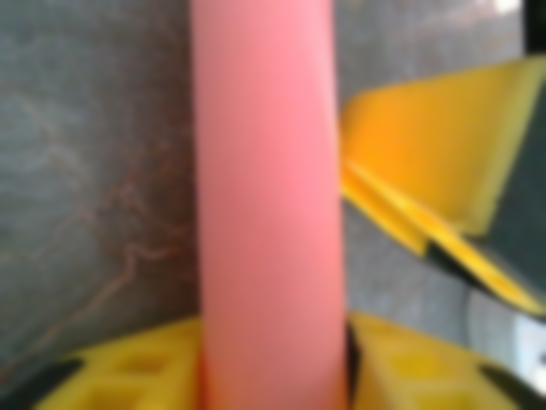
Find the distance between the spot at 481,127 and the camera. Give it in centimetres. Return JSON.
{"estimate_cm": 6.2}
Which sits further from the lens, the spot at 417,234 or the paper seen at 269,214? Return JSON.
{"estimate": "spot at 417,234"}
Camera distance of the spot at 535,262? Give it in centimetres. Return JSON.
{"estimate_cm": 6.1}
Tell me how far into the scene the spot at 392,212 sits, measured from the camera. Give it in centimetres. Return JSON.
{"estimate_cm": 12.8}
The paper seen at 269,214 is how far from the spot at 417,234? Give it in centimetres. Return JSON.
{"estimate_cm": 8.5}
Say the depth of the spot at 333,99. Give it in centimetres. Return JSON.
{"estimate_cm": 7.6}
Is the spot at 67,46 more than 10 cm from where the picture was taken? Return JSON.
{"estimate": false}
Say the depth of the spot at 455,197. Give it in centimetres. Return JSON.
{"estimate_cm": 6.4}
